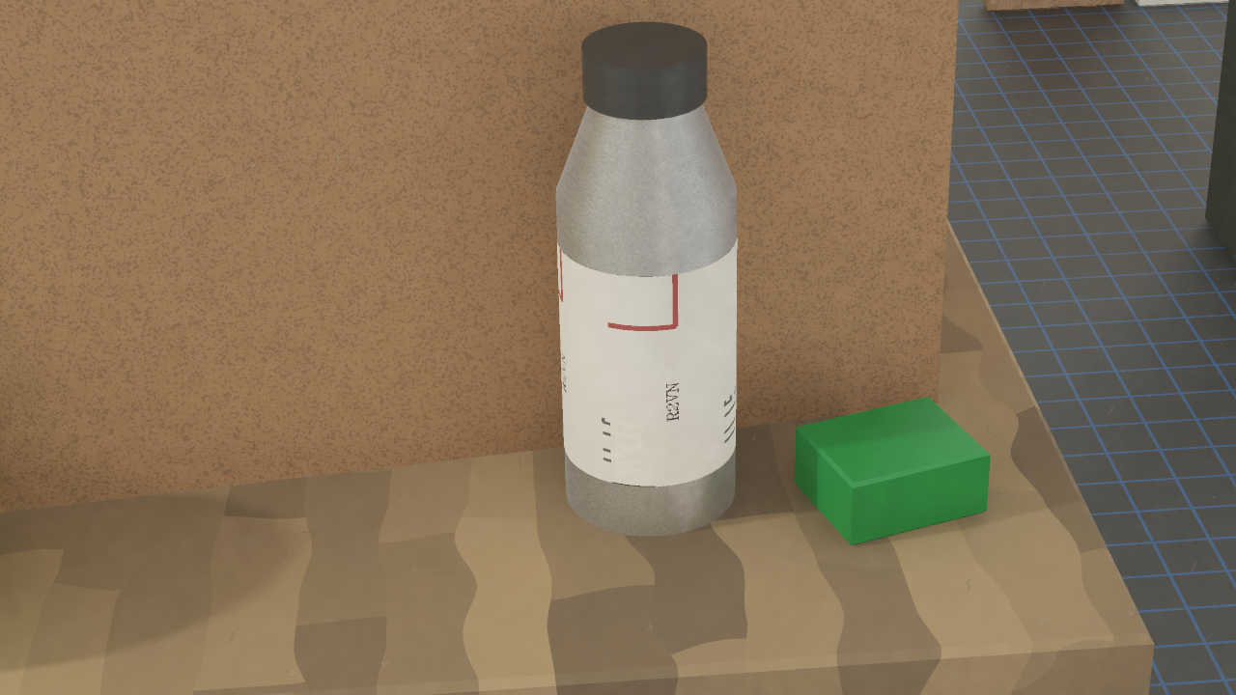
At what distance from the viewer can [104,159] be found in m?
0.587

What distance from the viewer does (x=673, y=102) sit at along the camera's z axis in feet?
1.850

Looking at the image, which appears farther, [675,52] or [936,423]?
[936,423]

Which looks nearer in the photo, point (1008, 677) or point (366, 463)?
point (1008, 677)

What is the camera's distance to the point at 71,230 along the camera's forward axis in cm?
59.4

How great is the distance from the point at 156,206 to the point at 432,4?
0.085 meters

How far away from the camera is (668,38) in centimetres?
57.5

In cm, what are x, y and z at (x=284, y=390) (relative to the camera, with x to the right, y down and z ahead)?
(-8.7, 1.1, 62.7)

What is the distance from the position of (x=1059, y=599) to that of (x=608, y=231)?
142 millimetres

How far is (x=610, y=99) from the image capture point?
0.565m

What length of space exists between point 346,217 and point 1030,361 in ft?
6.784

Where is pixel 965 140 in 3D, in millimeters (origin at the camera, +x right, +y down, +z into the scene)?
(452, -270, 3125)

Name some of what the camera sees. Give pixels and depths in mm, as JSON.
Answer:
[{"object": "block", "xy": [891, 470], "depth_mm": 603}]

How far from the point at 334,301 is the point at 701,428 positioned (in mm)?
101

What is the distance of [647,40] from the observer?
0.574 metres

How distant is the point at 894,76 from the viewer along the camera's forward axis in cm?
61.8

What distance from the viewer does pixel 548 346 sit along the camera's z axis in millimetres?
636
